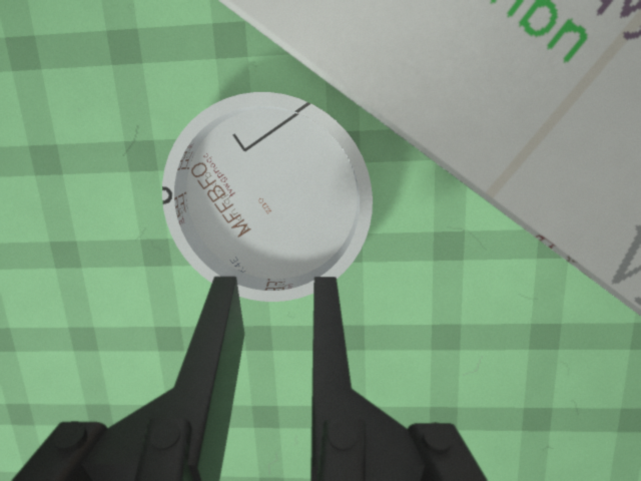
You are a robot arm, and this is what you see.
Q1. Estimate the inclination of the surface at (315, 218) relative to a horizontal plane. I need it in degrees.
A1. 0

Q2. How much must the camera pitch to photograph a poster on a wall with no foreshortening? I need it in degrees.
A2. 73

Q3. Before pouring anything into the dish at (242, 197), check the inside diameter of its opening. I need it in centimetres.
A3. 5.4

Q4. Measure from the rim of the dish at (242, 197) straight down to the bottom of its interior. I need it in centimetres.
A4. 0.8

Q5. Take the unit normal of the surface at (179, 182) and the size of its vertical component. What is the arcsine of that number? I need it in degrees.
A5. 6

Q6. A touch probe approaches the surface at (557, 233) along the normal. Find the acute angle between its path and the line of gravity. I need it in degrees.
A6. 0

